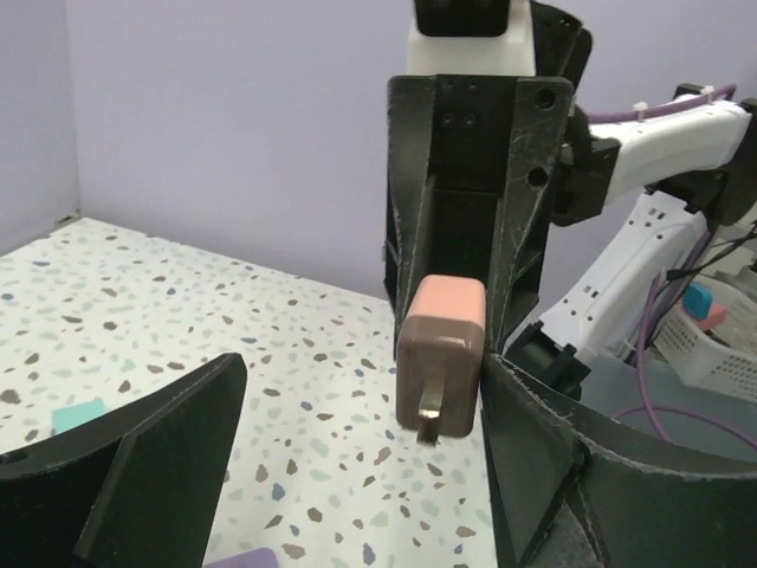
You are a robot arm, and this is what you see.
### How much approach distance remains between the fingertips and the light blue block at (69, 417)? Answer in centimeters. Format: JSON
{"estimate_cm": 11}

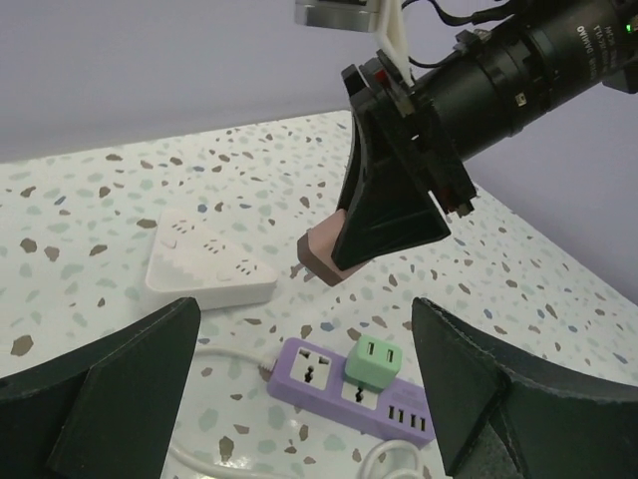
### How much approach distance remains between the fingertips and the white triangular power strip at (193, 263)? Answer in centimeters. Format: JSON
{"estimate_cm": 16}

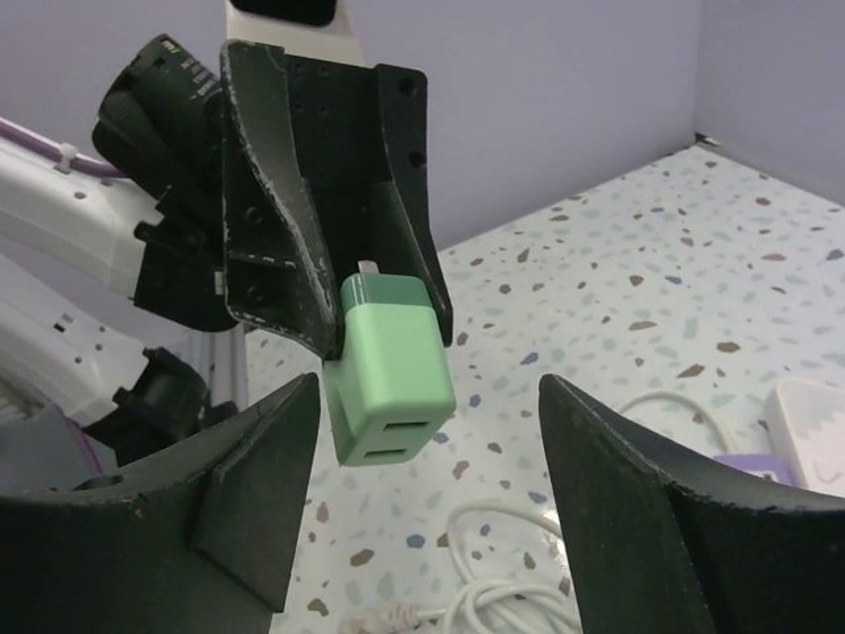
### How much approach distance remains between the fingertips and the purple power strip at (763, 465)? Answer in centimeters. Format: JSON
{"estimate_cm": 7}

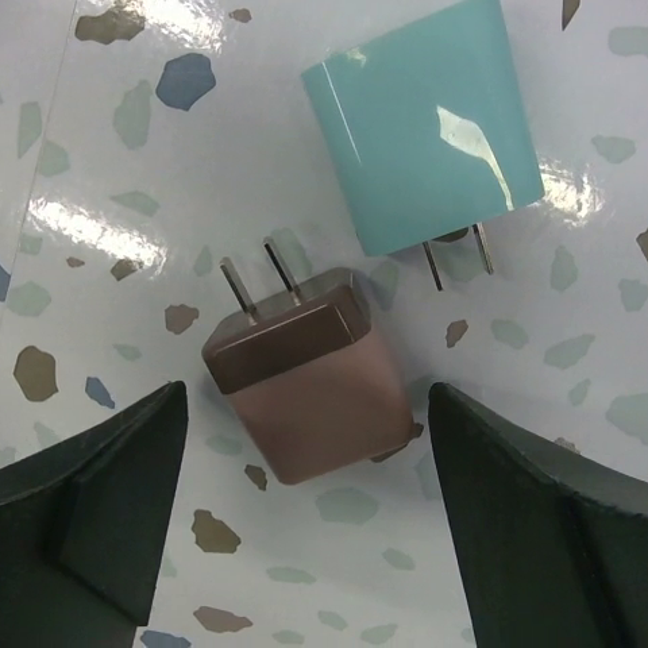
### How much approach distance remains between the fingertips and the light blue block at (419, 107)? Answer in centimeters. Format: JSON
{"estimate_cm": 2}

